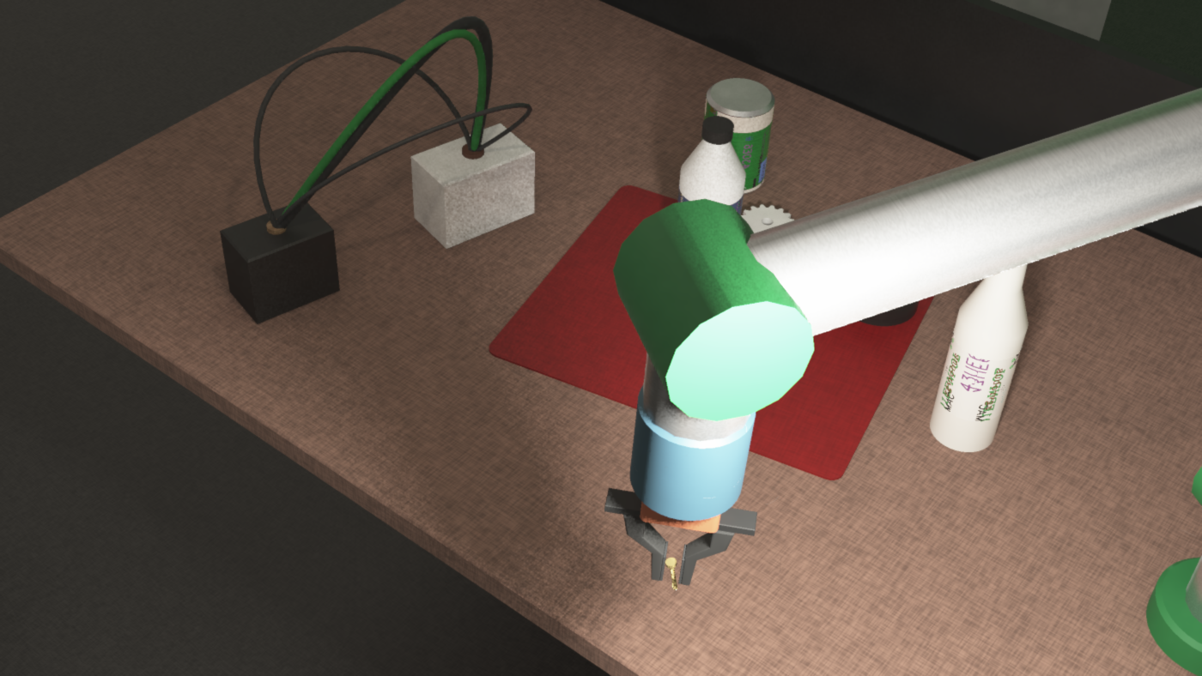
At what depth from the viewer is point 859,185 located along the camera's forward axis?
1688mm

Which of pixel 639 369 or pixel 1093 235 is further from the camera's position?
pixel 639 369

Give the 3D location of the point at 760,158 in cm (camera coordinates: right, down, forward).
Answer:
(17.4, -19.6, 163.9)

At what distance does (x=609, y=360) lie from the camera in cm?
145.3

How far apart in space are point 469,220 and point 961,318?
53.2 centimetres

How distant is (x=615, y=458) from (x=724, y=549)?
44.2 centimetres

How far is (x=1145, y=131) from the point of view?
2.667 ft

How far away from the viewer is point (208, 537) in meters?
2.254

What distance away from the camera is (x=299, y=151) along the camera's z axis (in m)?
1.695

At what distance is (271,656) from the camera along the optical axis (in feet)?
6.885

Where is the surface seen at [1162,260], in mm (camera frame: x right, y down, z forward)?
(602, -83, 1607)

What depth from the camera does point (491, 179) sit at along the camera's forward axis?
5.099ft

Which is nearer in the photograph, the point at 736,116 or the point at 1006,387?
the point at 1006,387

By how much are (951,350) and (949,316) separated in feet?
0.650

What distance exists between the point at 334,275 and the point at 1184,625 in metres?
0.843

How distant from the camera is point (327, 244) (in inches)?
57.85

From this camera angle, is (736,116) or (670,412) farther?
(736,116)
